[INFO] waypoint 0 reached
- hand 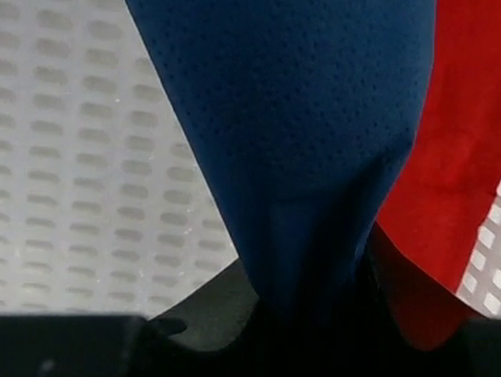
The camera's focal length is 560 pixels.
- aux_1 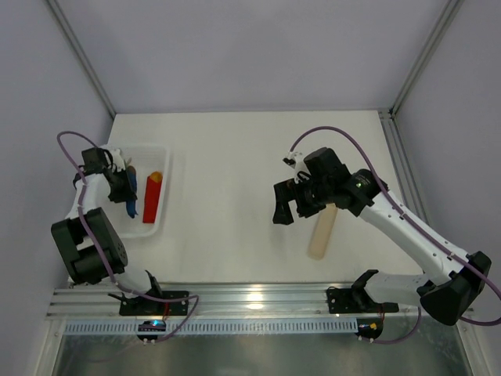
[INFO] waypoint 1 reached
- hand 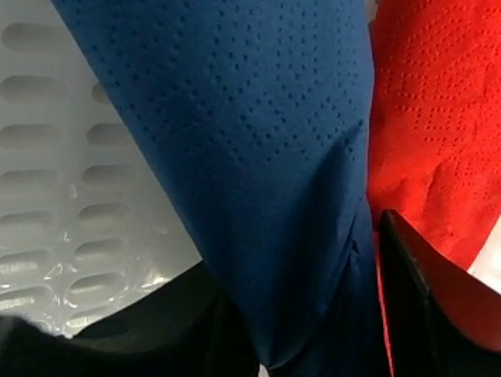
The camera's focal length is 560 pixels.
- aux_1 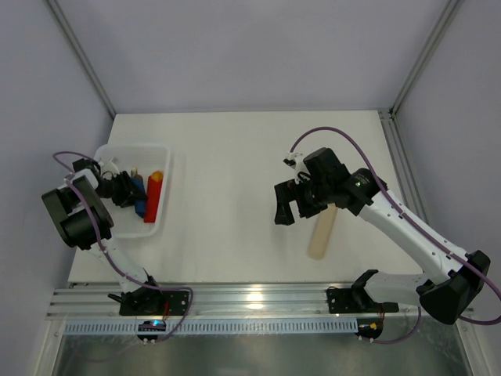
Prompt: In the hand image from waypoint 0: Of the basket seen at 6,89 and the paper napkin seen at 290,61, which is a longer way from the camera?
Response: the basket

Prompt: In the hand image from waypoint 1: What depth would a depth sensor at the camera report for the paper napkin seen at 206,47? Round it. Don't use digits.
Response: eight centimetres

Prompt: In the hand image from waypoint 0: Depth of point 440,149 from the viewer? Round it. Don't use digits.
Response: eighteen centimetres

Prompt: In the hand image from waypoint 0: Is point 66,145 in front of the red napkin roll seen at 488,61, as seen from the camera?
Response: no

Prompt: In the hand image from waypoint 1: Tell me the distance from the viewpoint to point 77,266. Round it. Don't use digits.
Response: thirteen centimetres

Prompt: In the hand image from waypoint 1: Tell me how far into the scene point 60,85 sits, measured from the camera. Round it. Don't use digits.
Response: eleven centimetres

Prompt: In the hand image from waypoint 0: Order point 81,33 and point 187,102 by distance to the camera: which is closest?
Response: point 187,102

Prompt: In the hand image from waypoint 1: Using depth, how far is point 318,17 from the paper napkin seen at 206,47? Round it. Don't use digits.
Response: two centimetres

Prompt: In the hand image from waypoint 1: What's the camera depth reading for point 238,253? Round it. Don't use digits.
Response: nine centimetres

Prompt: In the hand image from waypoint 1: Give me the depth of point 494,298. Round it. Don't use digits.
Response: eight centimetres

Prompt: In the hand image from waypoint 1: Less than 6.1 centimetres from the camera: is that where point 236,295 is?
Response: no

